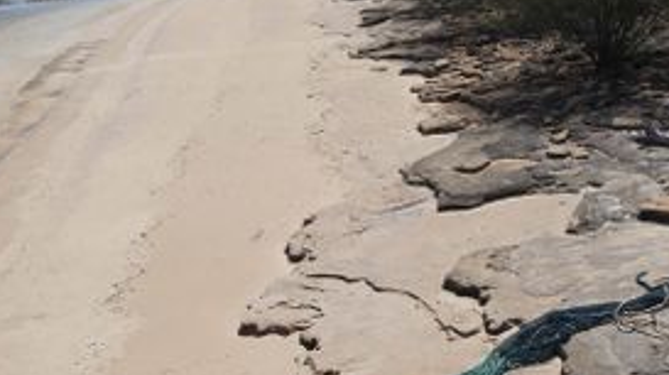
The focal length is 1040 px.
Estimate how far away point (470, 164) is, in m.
7.881
